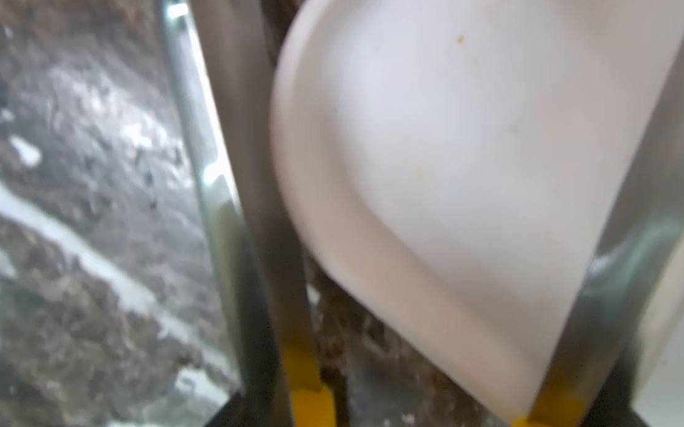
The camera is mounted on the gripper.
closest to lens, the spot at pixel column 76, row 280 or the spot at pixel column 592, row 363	the spot at pixel column 592, row 363
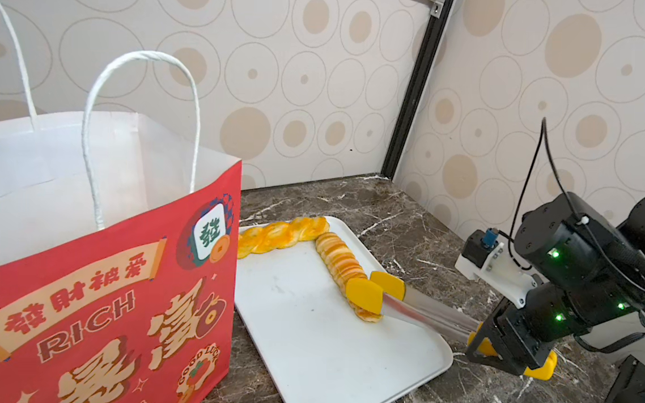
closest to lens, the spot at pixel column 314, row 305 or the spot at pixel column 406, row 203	the spot at pixel column 314, row 305
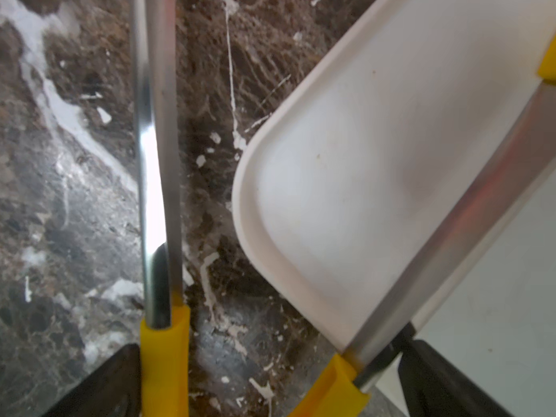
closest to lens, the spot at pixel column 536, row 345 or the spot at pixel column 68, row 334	the spot at pixel column 68, row 334
